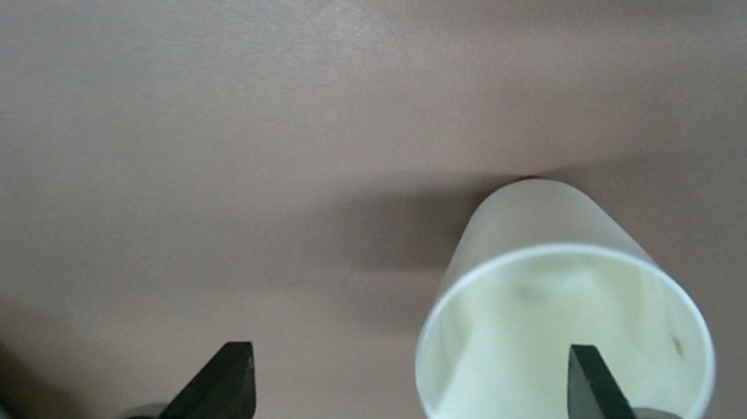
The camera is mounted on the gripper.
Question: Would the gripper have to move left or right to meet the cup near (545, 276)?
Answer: right

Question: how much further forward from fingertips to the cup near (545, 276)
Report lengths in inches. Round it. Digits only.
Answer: 2

